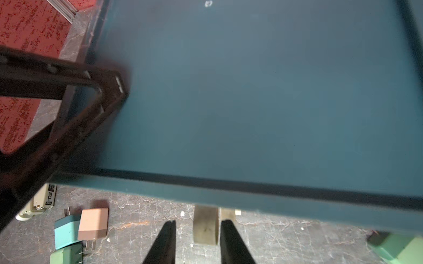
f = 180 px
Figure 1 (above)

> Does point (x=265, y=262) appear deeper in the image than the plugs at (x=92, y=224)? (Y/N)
N
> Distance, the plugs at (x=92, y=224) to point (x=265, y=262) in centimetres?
27.5
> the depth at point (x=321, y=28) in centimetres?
8.7
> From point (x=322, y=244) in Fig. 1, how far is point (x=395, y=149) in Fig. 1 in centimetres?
23.2
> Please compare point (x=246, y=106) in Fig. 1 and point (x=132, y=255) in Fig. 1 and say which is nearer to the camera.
point (x=246, y=106) in Fig. 1
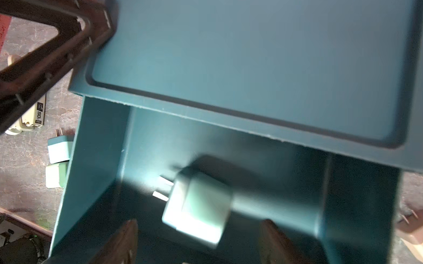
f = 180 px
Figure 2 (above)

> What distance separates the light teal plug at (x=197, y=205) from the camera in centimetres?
13.4
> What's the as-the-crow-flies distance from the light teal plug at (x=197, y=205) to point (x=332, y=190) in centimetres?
10.2
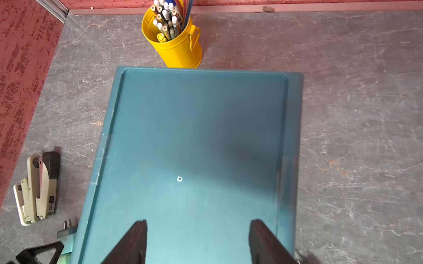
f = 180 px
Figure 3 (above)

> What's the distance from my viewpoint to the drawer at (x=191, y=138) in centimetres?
16.3
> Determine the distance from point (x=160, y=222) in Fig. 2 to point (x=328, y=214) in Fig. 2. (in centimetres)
13.6
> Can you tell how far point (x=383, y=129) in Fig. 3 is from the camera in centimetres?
34.6
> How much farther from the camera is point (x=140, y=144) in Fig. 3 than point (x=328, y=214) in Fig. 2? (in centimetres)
2.3
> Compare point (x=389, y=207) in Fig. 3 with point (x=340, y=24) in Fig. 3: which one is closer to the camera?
point (x=389, y=207) in Fig. 3
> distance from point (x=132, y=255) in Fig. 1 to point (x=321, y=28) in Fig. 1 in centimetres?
35.5
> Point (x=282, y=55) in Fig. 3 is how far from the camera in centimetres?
39.8
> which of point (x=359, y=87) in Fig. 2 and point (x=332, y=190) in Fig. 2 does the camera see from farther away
point (x=332, y=190) in Fig. 2
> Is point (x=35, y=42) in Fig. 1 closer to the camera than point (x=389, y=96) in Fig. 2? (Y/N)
N
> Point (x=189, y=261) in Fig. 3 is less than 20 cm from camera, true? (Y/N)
Y
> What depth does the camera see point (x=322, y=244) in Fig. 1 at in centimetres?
24.4
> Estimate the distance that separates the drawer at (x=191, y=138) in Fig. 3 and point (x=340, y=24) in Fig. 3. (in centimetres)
41.8
